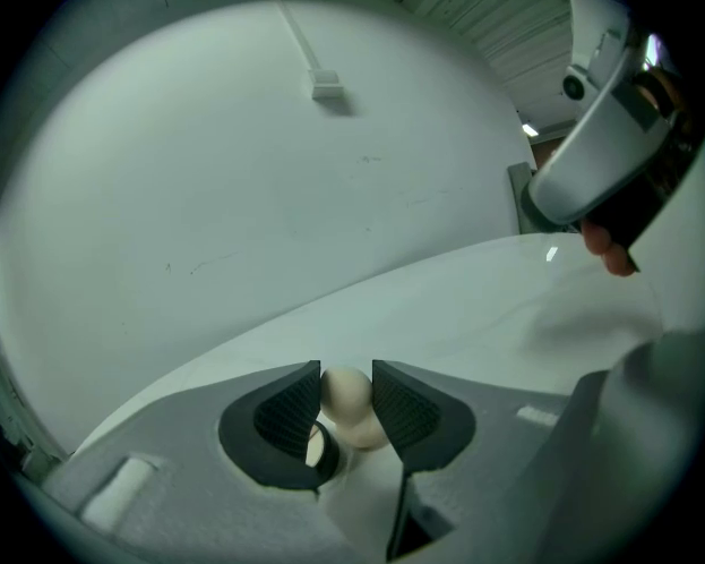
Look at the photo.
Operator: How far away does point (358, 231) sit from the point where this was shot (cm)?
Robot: 43.2 cm.
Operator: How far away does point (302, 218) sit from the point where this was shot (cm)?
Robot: 38.0 cm.
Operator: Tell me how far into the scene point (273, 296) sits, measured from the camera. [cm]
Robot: 38.1 cm.
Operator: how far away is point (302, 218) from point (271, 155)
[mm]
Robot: 177 mm.
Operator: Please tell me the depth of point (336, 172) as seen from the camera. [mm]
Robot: 390 mm.
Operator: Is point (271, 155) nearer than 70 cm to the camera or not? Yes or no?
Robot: Yes.
